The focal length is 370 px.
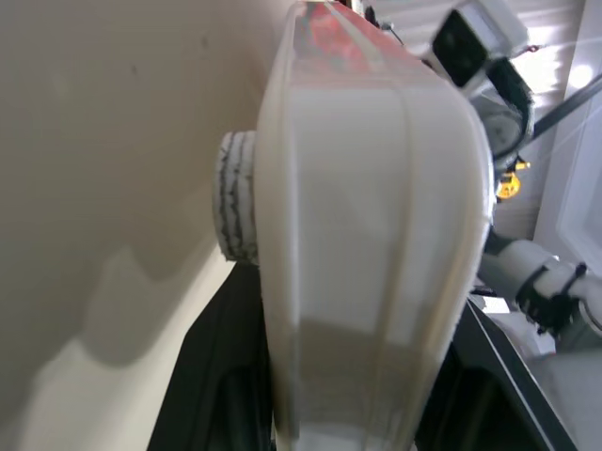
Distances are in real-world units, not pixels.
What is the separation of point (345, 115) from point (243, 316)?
39 mm

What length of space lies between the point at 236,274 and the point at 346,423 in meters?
0.037

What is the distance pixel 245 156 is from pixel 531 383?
0.195 ft

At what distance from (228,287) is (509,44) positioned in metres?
0.233

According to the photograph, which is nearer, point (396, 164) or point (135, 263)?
point (396, 164)

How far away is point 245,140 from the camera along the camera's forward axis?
2.49 inches

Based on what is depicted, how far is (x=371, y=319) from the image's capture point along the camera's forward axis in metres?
0.055

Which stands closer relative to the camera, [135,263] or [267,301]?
[267,301]

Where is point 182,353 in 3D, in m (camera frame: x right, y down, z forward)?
(-0.020, 0.022, 0.063)

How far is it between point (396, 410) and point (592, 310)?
37.5cm

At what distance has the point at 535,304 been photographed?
37.6cm

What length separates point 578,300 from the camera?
348 mm

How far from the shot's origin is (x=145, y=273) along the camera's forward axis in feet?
0.274

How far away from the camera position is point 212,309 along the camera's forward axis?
0.071 m

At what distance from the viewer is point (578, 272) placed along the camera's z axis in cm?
36.6

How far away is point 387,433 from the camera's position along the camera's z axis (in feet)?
0.213

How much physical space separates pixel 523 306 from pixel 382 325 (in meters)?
0.405

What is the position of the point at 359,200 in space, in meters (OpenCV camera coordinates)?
(0.009, -0.004, 0.054)

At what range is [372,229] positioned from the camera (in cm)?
5.4

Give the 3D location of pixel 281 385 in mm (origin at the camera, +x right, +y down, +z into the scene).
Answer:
(-3, 26, 61)

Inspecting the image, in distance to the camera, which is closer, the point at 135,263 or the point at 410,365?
the point at 410,365
